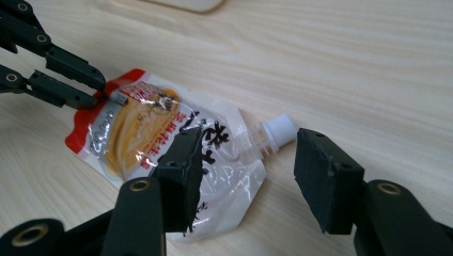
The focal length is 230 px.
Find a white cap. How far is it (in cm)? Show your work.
Location: (280, 130)
Endpoints: (269, 137), (294, 125)
Span in pixels = √((294 - 269)² + (137 - 125)²) = 28 px
Actual span ≈ 1.8 cm
Distance = focal length × actual span / span in pixels = 230 × 1.8 / 28 = 14.8 cm
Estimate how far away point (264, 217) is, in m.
0.135
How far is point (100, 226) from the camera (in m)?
0.062
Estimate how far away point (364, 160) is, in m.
0.133
